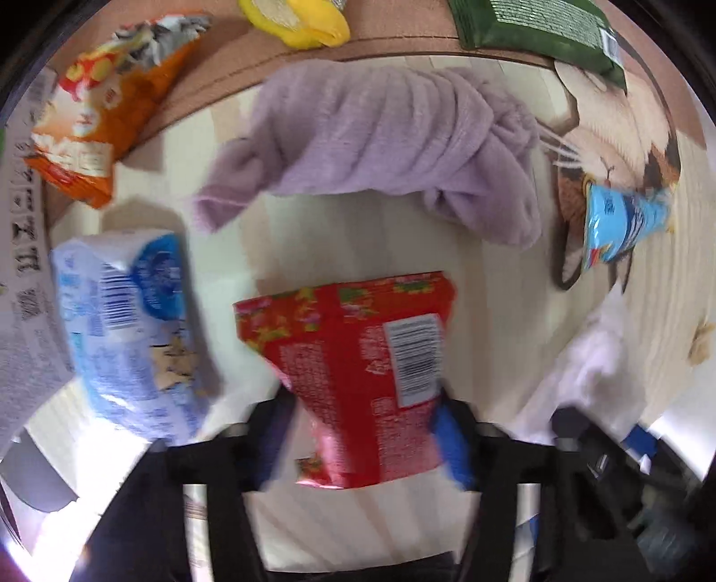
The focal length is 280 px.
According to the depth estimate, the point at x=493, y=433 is 74 millimetres from the camera.
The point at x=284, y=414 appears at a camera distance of 93 millimetres.
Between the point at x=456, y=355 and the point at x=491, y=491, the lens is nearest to the point at x=491, y=491.
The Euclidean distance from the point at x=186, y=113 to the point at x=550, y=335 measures 210 millimetres.
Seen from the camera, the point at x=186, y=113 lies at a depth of 78 millimetres.
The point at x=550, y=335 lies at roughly 124 millimetres from the camera.
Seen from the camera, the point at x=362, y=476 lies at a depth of 101 millimetres.
